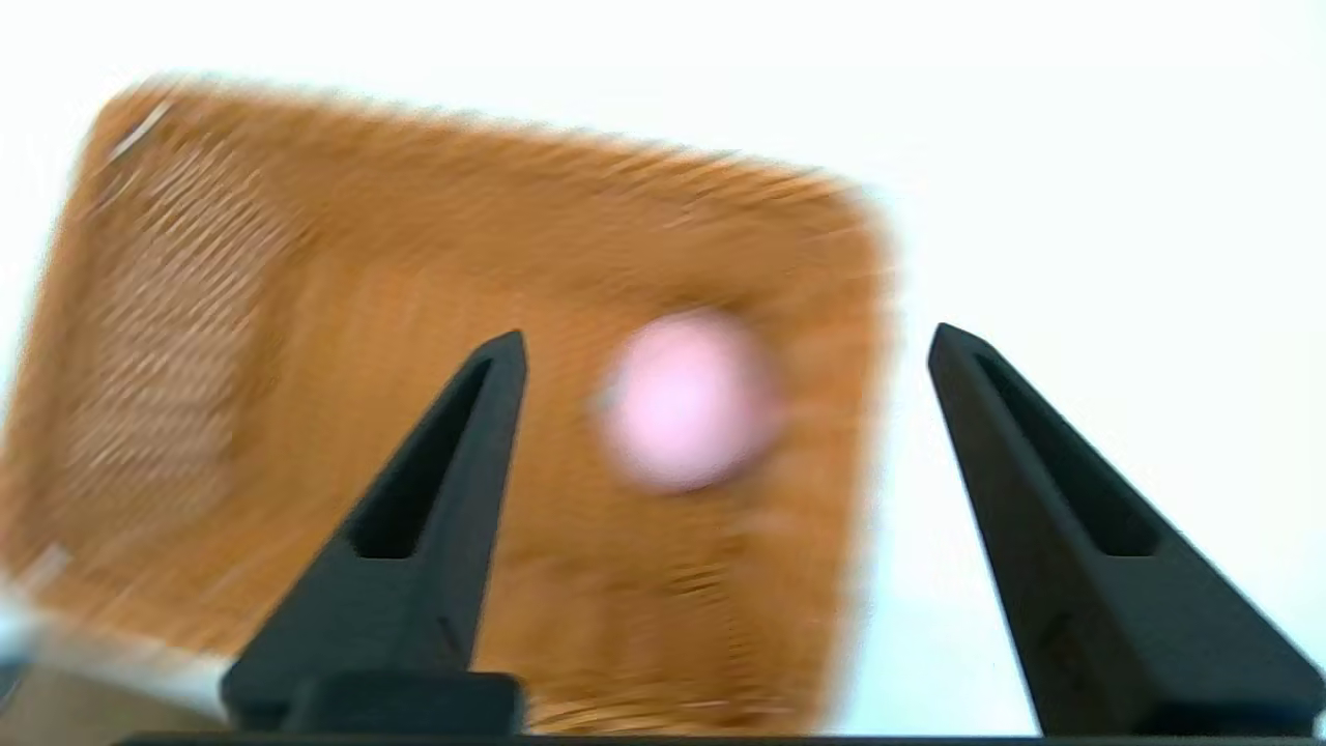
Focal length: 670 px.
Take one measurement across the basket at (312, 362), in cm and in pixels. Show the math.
Real size: about 30.5 cm
Opposite edges: (24, 352), (861, 478)
Size in the image = sqrt((861 - 24)^2 + (478 - 352)^2) = 846 px
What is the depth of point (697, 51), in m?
0.339
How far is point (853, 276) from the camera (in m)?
0.241
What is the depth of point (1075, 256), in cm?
30.9
